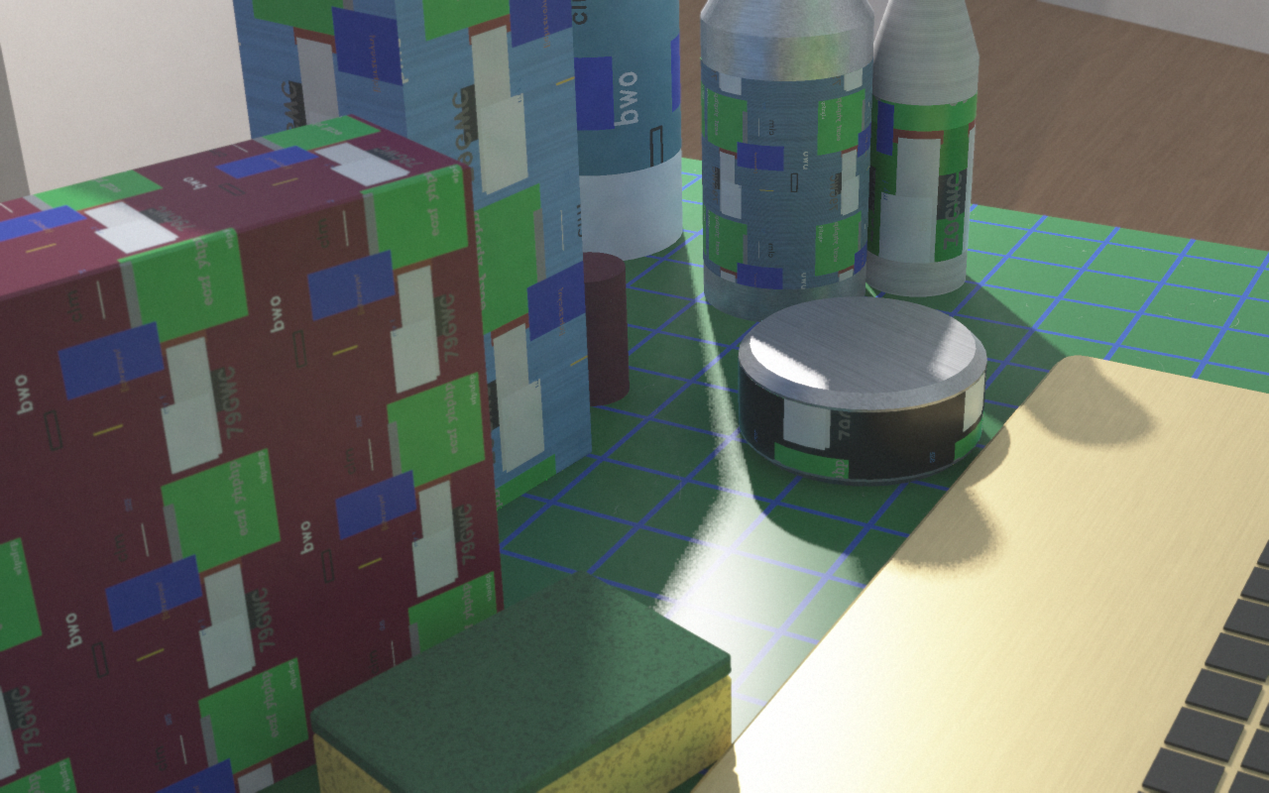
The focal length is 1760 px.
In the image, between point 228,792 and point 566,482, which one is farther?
point 566,482

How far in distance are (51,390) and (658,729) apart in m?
0.17

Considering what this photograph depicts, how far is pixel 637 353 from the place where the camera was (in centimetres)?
68.4

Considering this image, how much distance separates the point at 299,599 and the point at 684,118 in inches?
119.92

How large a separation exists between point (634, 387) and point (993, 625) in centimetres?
20.5

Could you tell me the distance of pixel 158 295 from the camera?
1.278 feet

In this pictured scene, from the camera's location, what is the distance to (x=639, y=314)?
716 mm

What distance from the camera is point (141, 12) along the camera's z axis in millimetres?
1730

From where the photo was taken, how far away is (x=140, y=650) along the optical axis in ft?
1.37

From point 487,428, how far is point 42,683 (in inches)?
5.02

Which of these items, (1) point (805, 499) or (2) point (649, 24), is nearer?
(1) point (805, 499)

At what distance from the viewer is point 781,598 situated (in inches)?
20.88

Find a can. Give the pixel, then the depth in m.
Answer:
[862,391], 0.573 m

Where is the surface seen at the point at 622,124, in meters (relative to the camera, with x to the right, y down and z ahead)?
(-0.005, -0.114, 0.739)

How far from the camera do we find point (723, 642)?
1.676 feet

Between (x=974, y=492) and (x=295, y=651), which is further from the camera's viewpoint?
(x=974, y=492)

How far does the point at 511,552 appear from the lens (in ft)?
1.83

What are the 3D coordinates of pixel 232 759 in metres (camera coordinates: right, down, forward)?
(-0.102, 0.092, 0.448)
